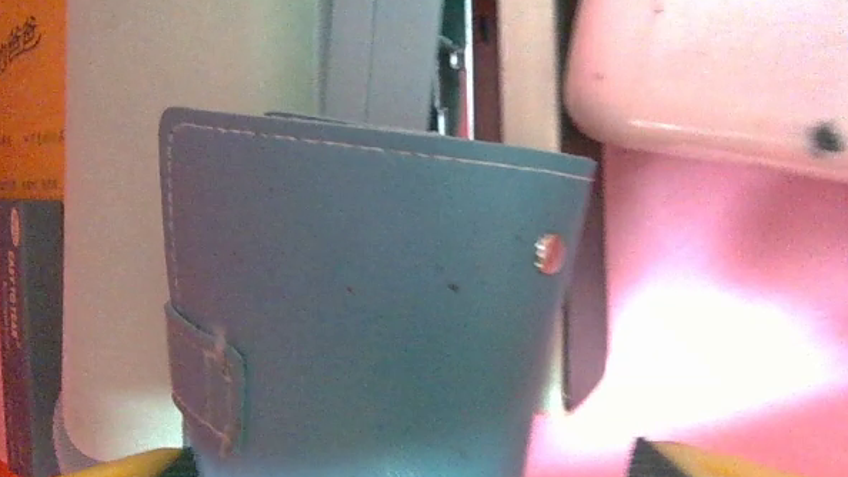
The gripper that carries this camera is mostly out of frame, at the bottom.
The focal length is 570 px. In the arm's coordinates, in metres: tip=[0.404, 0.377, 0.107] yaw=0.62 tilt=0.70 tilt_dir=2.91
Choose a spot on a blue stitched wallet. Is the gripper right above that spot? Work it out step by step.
Blue stitched wallet: pixel (361, 310)
Where the gripper would land: (425, 467)
Offset right in the image ~ -0.007 m
Offset up in the image ~ 0.027 m
Image right, in the arm's axes = (cos(yaw), sin(yaw)) = (cos(0.62), sin(0.62)) = (0.814, 0.581)
Image up, in the arm's axes = (-sin(yaw), cos(yaw)) = (-0.581, 0.814)
Move = offset right * image right + offset up * image up = -0.007 * (0.814, 0.581) + 0.027 * (-0.581, 0.814) = (-0.021, 0.018) m
New position = tip + move = (0.404, 0.377) + (-0.021, 0.018) = (0.383, 0.395) m
Length of the move = sqrt((-0.021)**2 + 0.018**2) = 0.028 m
Lined up (within 0.02 m)? 0.028 >= 0.02, so no
